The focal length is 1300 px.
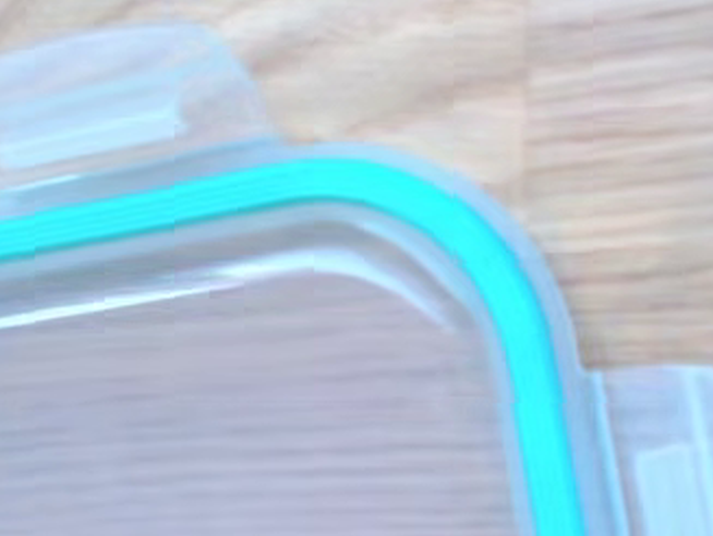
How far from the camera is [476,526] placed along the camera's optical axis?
0.192 m

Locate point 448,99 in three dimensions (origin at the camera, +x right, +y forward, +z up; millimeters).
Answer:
(13, 192, 25)

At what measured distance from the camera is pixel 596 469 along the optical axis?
0.179 meters

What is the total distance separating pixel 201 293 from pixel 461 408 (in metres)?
0.044

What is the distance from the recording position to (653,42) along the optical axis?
18.3cm

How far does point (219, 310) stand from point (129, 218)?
2.0 centimetres

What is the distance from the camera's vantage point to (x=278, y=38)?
199 millimetres

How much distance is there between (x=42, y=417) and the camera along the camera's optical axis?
0.698 feet

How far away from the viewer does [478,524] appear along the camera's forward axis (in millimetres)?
192

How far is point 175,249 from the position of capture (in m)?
0.204

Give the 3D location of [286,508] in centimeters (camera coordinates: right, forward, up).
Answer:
(-1.1, 20.1, -3.7)

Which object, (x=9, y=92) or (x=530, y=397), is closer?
(x=530, y=397)

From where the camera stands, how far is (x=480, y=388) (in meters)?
0.191

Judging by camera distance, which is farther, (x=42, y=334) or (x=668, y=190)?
(x=42, y=334)

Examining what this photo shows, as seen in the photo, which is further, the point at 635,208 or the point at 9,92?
the point at 9,92

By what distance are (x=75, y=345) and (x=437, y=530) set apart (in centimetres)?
6.5

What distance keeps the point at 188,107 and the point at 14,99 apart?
0.102 ft

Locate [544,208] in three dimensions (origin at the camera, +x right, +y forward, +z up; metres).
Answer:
(0.027, 0.188, 0.009)

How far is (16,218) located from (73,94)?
0.072ft

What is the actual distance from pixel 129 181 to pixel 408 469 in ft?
0.204

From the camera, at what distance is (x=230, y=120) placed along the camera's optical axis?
0.202 metres
